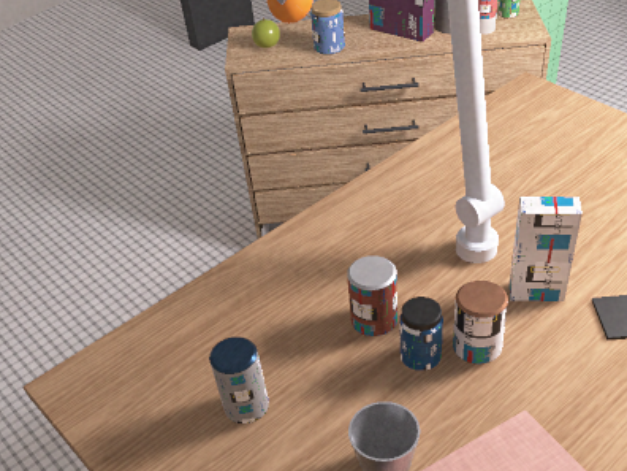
the surface at (477, 416)/the surface at (488, 252) farther from lens - The surface at (488, 252)
estimated 3D distance, the surface at (247, 297) to the can at (372, 295) - 25 cm
closer to viewer the surface at (417, 329) vs the surface at (247, 297) - The surface at (417, 329)
nearest pick (the surface at (602, 313), the surface at (502, 186)) - The surface at (602, 313)
distance from camera to the can at (372, 295) - 113 cm
the surface at (602, 313) to the surface at (502, 186) straight line - 36 cm
depth reading for the surface at (472, 219) - 124 cm
